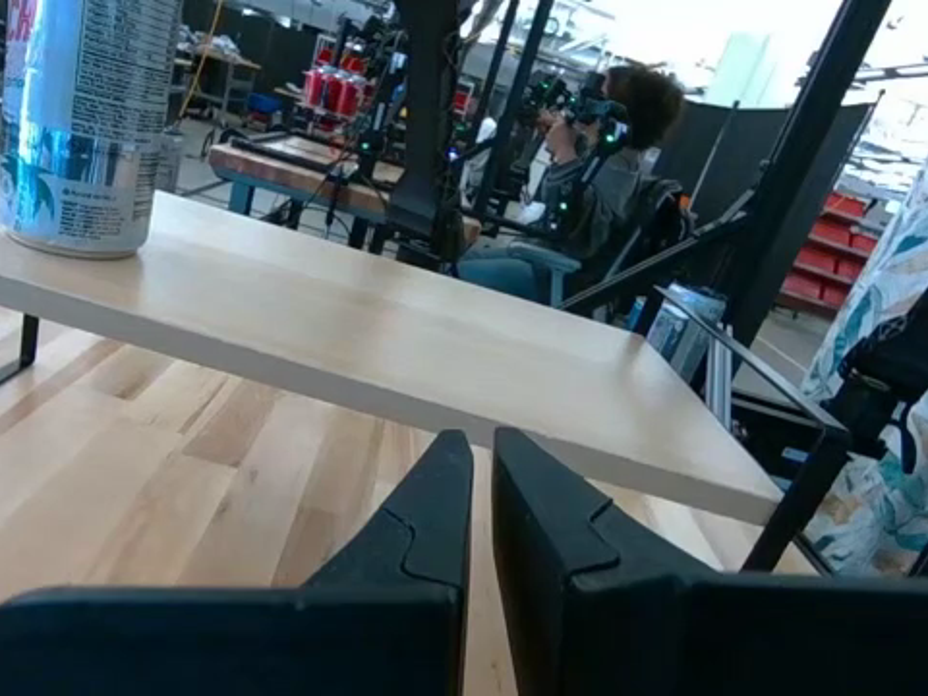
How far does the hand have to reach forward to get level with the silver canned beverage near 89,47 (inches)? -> I'd say 6.0in.
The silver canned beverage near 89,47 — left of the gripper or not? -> Yes.
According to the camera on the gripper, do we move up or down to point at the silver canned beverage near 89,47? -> Up from the camera's view.
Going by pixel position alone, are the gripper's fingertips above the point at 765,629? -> Yes.
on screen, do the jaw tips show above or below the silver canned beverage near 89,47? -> In the image, the jaw tips are below the silver canned beverage near 89,47.
